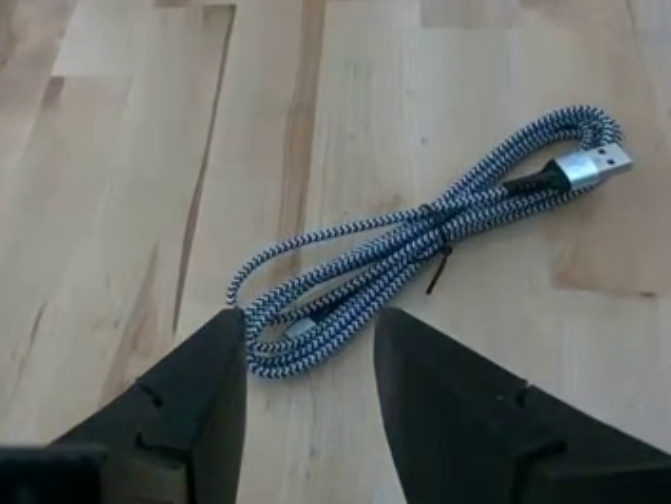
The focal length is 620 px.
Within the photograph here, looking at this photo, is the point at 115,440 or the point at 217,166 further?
the point at 217,166

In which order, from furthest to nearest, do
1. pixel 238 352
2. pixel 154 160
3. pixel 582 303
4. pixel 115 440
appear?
pixel 154 160 > pixel 582 303 > pixel 238 352 > pixel 115 440

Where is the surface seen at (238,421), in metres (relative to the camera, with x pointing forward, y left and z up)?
(0.093, 0.015, -0.025)

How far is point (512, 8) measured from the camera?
0.918 feet

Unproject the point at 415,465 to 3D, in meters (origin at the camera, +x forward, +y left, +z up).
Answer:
(0.090, -0.011, -0.030)

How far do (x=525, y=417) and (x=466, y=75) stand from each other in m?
0.219

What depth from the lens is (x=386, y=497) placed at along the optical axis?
0.197m

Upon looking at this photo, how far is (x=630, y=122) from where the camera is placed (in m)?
0.251

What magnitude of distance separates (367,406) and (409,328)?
0.118 meters

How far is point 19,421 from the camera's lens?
0.689 feet

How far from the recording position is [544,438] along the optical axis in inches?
2.58

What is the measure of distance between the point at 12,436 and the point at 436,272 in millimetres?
160

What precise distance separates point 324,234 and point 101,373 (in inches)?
3.75

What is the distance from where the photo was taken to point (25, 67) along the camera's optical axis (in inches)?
11.15

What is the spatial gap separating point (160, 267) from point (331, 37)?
0.131 metres

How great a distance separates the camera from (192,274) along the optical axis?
23.2 cm

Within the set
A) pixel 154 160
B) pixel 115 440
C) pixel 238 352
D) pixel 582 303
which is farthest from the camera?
pixel 154 160

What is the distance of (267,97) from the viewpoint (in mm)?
266

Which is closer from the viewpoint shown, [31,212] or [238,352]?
[238,352]

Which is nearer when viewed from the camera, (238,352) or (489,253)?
(238,352)

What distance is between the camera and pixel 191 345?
0.289 feet

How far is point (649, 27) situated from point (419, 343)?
240 millimetres

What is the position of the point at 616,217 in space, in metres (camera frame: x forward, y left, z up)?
(0.234, -0.099, 0.013)
